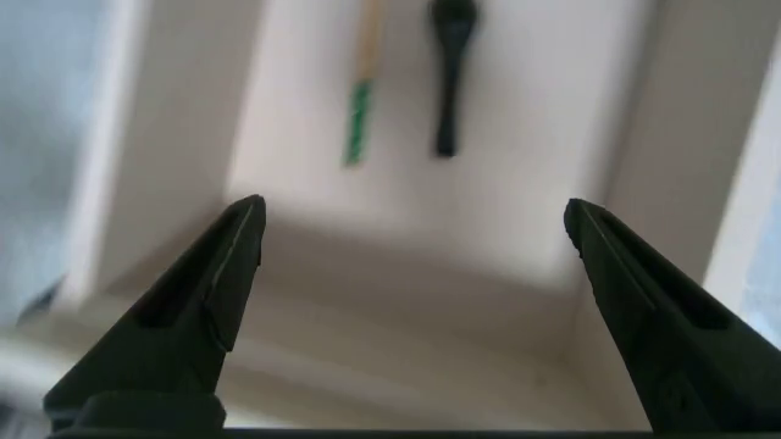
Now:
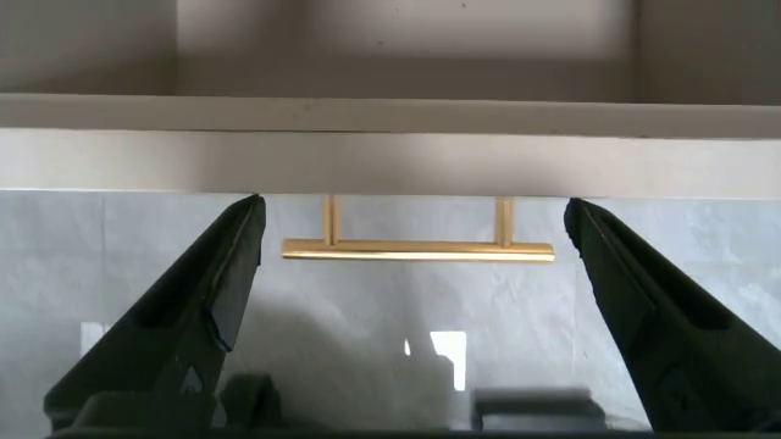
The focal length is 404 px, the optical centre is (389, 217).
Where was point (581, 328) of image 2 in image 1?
hidden
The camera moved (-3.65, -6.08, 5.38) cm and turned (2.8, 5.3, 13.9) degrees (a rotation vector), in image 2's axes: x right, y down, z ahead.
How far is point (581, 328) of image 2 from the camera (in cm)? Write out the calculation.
Match in image 1: hidden, so can't triangulate
Estimated depth ~ 67.9 cm
